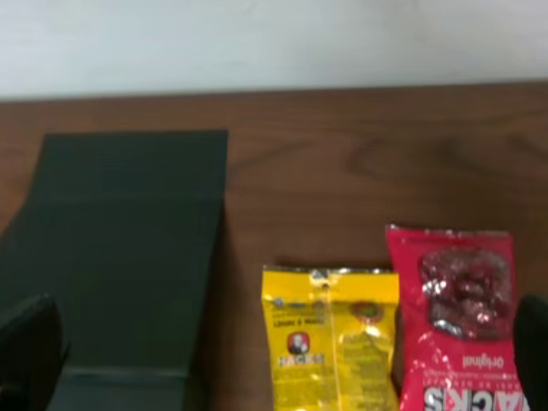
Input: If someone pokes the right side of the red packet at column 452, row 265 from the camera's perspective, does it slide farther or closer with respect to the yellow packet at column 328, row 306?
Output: closer
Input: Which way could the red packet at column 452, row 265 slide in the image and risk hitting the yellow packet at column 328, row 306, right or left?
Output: left
